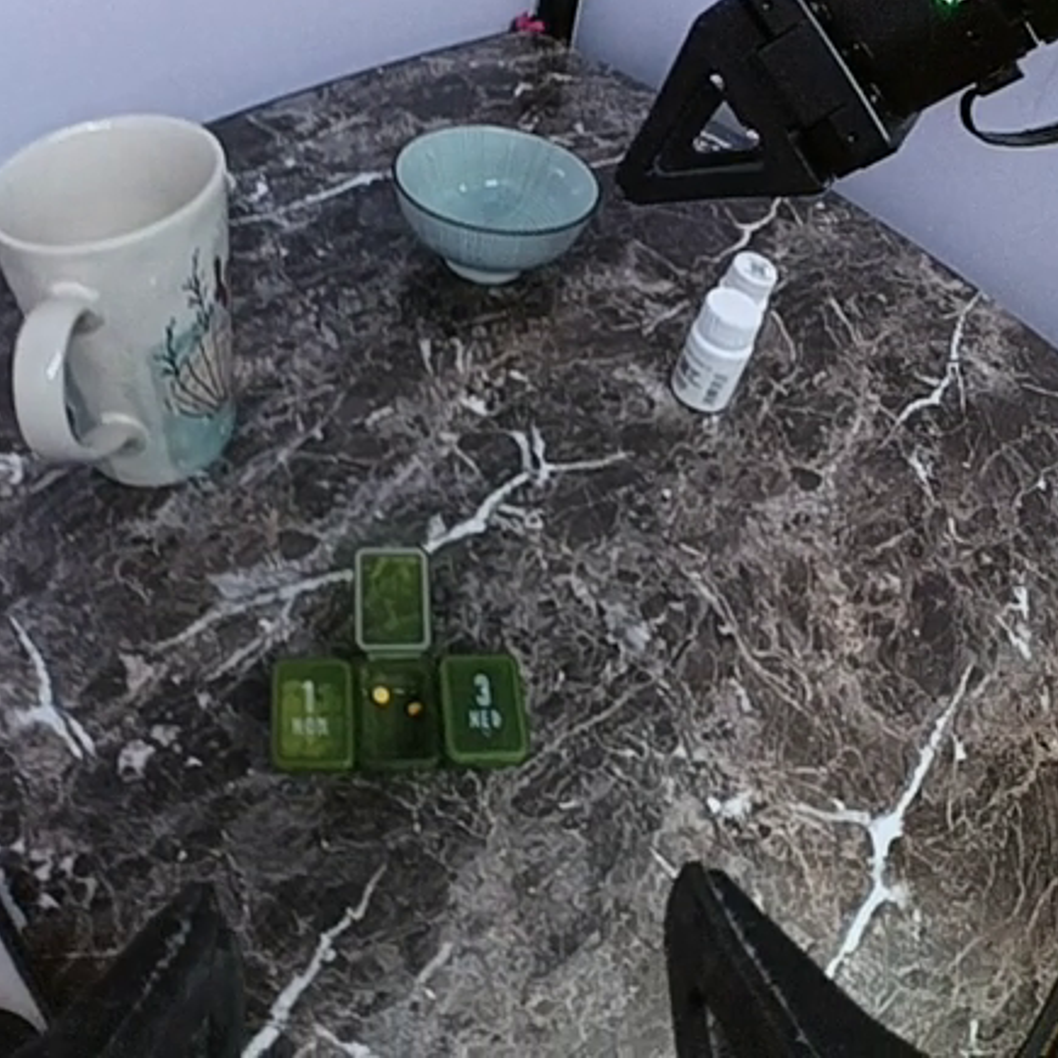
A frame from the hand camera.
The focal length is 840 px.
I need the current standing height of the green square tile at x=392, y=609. About 29 mm
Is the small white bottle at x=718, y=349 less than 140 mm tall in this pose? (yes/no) Yes
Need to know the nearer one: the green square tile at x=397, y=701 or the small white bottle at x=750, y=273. The green square tile
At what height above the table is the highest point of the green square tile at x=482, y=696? About 26 mm
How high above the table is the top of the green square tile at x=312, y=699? About 24 mm
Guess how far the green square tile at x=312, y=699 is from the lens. About 278 mm
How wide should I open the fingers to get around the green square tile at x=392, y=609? About 26 mm
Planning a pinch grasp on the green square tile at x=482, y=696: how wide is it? About 29 mm
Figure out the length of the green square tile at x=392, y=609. About 41 mm
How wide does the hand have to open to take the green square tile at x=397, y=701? About 27 mm
